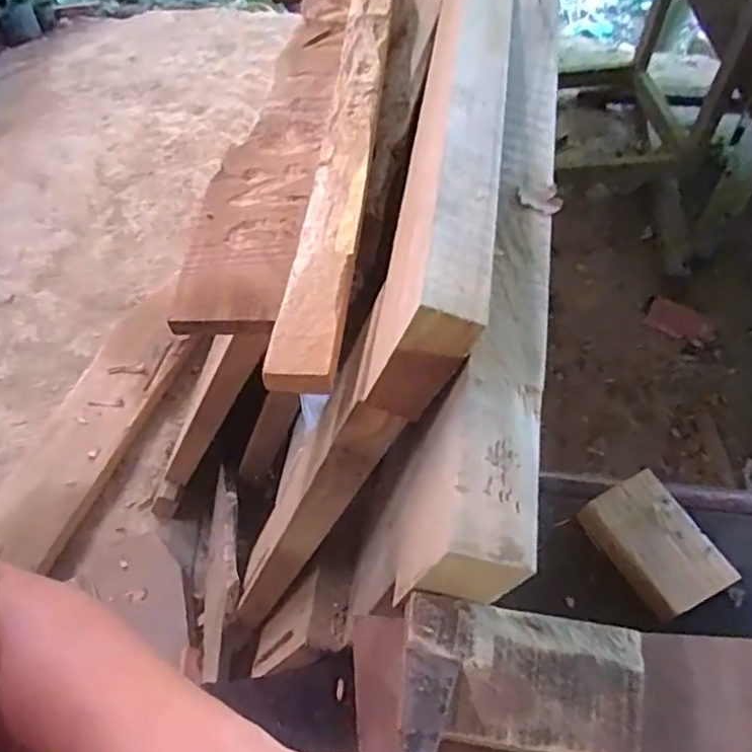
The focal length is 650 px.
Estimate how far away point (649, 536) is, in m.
0.334
